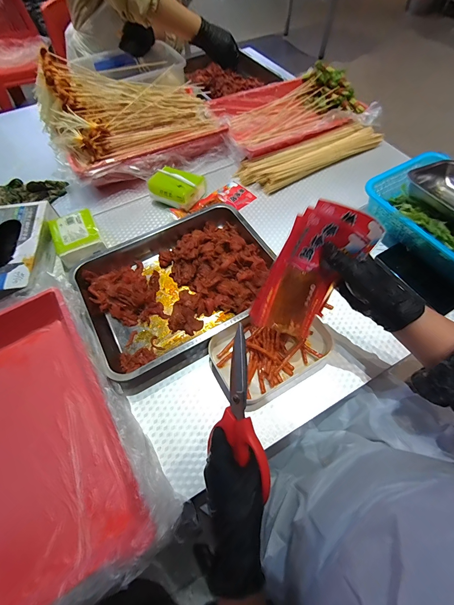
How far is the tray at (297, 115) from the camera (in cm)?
77.8
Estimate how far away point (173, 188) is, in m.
0.627
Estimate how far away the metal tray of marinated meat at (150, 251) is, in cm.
53.9
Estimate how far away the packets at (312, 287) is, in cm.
36.6
